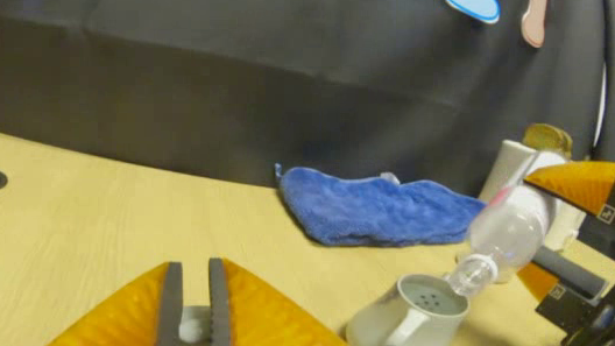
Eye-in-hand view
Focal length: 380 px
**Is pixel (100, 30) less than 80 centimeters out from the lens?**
Yes.

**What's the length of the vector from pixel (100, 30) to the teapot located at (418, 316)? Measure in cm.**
47.9 centimeters.

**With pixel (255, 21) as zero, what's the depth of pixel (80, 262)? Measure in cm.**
-20.1 centimeters.

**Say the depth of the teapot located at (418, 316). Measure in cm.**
22.6 centimeters.

